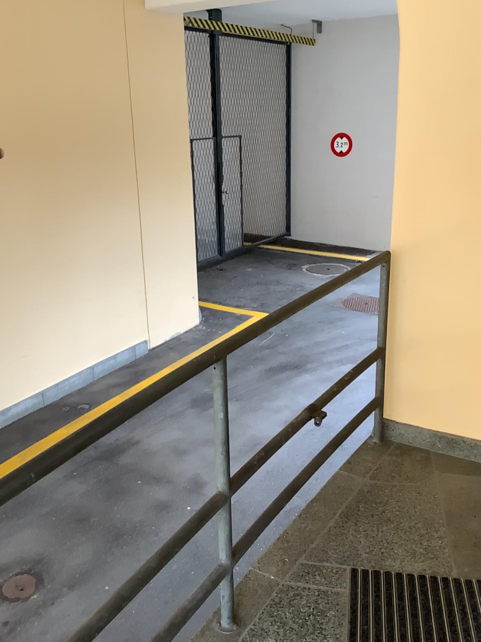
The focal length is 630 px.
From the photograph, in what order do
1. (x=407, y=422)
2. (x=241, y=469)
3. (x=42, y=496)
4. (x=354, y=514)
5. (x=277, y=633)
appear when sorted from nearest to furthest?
(x=241, y=469) → (x=277, y=633) → (x=354, y=514) → (x=407, y=422) → (x=42, y=496)

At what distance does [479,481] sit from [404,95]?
1.67m

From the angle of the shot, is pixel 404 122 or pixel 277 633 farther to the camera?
pixel 404 122

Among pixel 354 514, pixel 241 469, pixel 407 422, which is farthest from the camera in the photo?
pixel 407 422

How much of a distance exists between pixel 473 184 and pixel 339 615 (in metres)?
1.73

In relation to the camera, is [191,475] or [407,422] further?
[191,475]

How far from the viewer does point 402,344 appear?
2.95 metres

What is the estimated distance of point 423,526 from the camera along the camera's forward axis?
2.46 m

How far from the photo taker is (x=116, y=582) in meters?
3.47

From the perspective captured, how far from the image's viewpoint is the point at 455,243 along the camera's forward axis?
2712mm

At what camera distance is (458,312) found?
2791 mm

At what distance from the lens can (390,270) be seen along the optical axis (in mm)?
2838

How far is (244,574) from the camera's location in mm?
2201

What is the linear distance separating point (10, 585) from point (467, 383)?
2.61 m

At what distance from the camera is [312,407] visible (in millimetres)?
2426

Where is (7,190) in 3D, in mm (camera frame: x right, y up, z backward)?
(-1812, 1013, -4876)

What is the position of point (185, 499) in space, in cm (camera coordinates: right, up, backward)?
(-36, -117, -419)

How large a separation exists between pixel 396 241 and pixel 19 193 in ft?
10.8

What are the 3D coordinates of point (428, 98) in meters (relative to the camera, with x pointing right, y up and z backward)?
(0.78, 0.92, -2.59)

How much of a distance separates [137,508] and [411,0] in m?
3.24

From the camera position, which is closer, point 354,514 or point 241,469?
point 241,469

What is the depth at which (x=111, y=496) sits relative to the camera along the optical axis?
13.7 ft

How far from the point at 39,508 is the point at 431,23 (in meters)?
3.58
